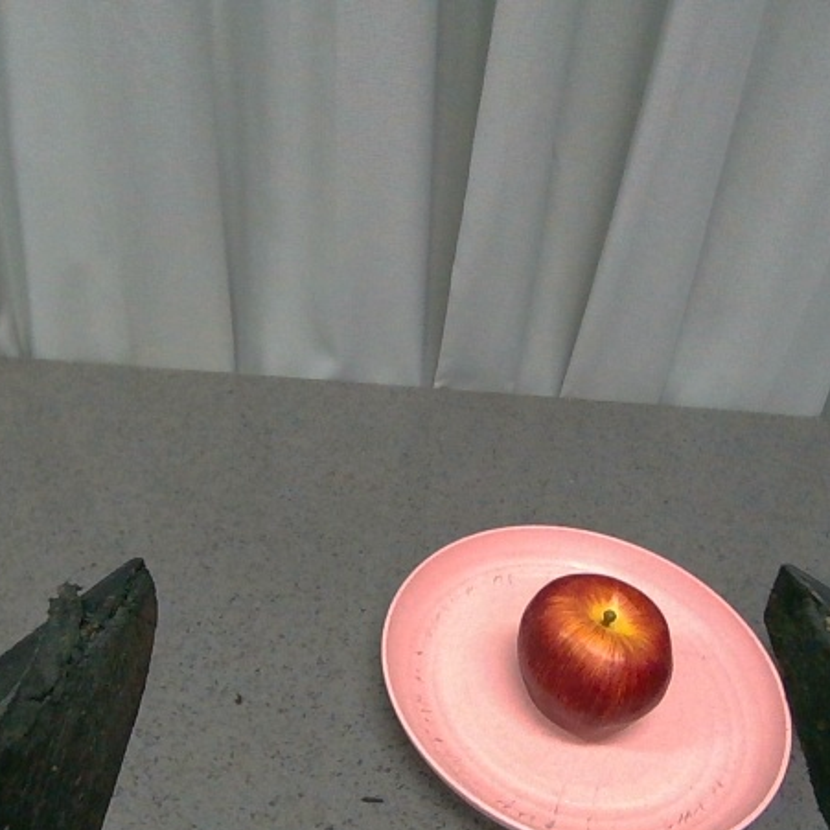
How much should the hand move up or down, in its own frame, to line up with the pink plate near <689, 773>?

271 millimetres down

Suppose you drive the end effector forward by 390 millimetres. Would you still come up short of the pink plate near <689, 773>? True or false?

false

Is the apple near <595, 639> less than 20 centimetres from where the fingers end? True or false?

false

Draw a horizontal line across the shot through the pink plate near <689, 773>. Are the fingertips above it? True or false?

true

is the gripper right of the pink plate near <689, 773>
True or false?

false

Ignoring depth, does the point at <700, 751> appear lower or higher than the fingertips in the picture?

lower

